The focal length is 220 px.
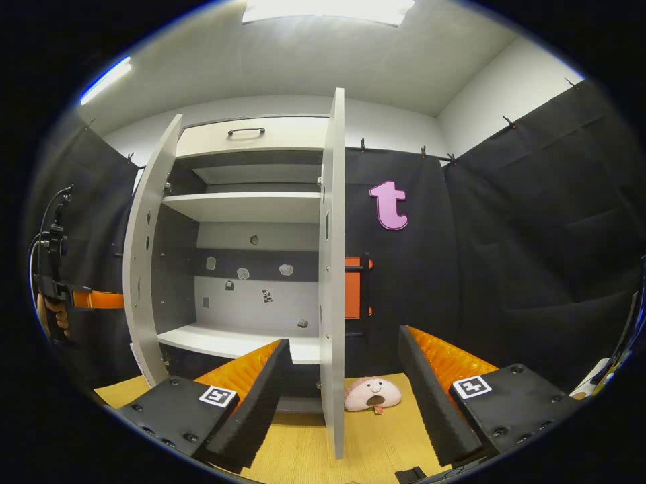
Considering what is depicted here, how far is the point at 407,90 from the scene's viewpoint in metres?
1.526

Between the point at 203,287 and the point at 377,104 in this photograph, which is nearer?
the point at 203,287

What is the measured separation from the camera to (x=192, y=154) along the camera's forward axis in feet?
1.600

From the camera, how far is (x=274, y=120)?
21.72 inches

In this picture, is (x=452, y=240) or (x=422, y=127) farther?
(x=422, y=127)

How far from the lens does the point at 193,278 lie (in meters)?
0.720

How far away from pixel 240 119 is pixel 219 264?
585 mm

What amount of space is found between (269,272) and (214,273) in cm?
21.9

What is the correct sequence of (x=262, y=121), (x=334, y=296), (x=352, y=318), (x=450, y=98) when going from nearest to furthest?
(x=334, y=296)
(x=262, y=121)
(x=352, y=318)
(x=450, y=98)

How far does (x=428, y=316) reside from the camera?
0.906 metres

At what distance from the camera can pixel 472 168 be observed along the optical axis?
37.78 inches

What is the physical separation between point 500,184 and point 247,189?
46.03 inches

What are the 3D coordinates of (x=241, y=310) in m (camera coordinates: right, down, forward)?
(-0.308, 0.287, 0.728)

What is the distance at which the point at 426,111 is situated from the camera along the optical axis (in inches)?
69.49

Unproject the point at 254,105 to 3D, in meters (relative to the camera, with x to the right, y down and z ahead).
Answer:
(-0.703, -1.510, 1.629)

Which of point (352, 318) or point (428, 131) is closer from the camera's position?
point (352, 318)

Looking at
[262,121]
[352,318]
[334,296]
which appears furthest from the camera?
[352,318]

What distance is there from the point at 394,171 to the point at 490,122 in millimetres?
1033

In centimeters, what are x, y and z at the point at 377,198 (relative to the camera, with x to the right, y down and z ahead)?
(28.0, -25.6, 106.9)

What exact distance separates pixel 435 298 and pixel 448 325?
184mm

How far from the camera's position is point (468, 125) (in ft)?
4.267

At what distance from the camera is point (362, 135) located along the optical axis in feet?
5.206

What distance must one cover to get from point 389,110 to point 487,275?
1.968m
